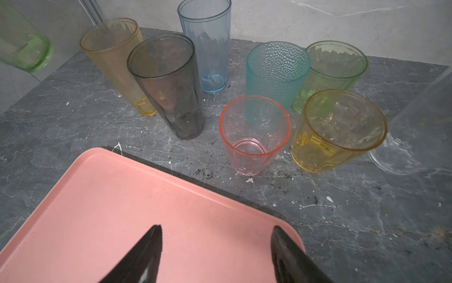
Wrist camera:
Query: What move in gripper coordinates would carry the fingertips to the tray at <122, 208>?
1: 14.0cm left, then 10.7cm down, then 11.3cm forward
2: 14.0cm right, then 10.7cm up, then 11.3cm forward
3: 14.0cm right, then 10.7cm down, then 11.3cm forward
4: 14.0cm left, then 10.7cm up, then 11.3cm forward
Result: 1
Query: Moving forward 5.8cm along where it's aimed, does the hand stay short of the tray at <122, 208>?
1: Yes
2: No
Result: 1
